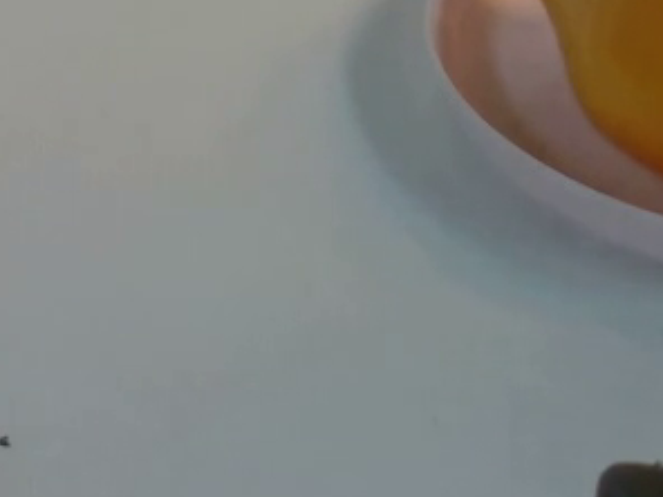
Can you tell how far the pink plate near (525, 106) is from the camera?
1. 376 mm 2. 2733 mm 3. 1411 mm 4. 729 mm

1

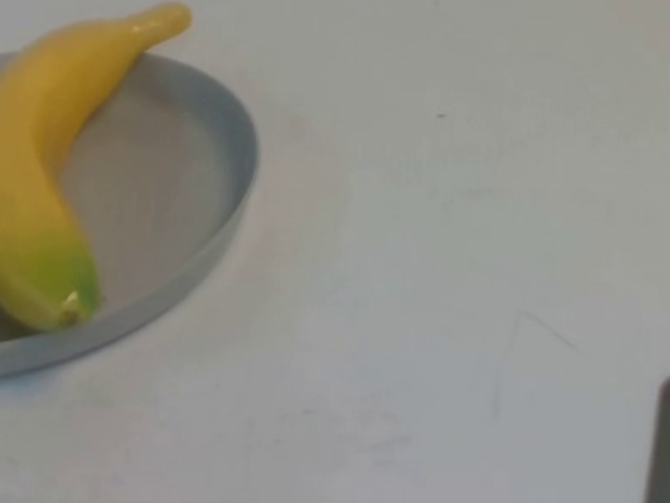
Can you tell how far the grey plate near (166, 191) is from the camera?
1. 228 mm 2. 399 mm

2

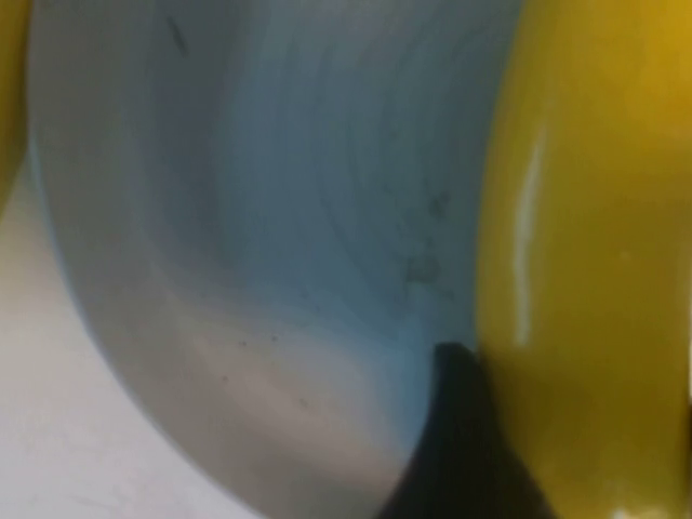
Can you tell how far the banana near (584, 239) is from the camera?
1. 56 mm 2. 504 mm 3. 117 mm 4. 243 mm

3

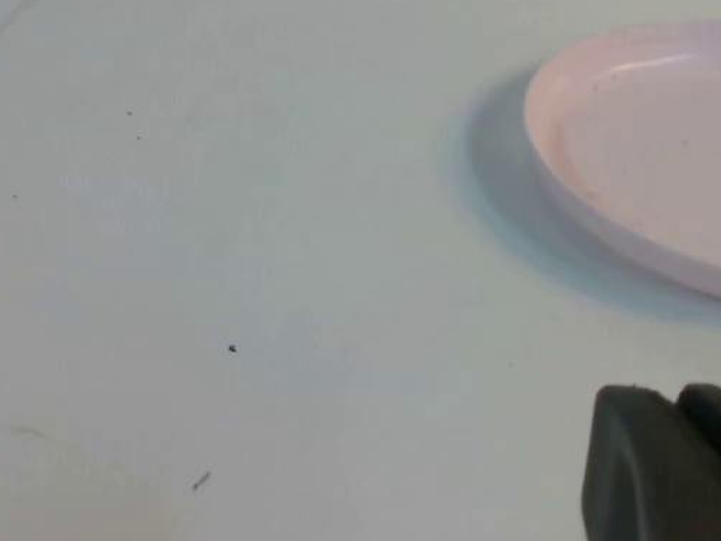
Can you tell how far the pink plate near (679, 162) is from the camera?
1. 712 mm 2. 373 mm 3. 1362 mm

2

